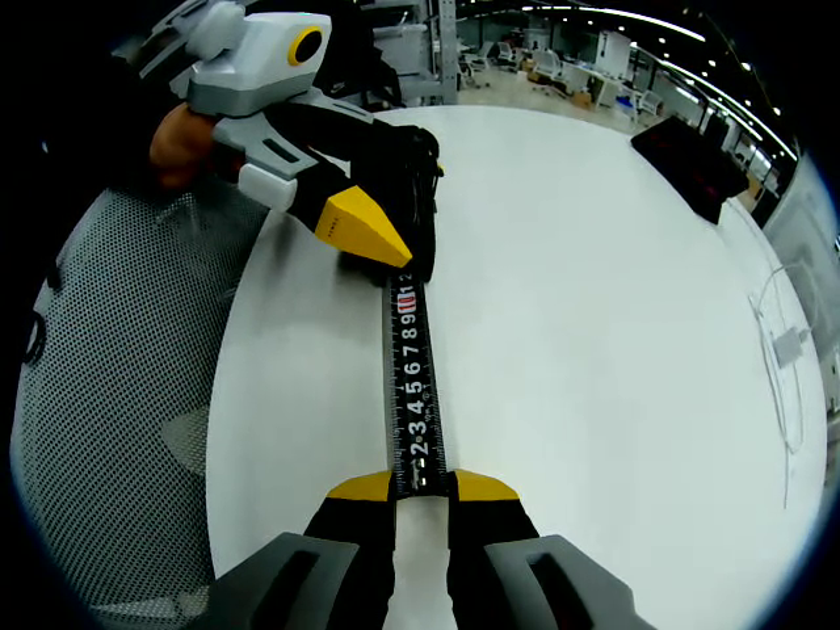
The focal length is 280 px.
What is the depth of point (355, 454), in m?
0.13
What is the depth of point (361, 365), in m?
0.16
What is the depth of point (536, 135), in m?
0.29
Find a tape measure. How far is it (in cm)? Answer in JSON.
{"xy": [418, 456], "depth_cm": 10.9}
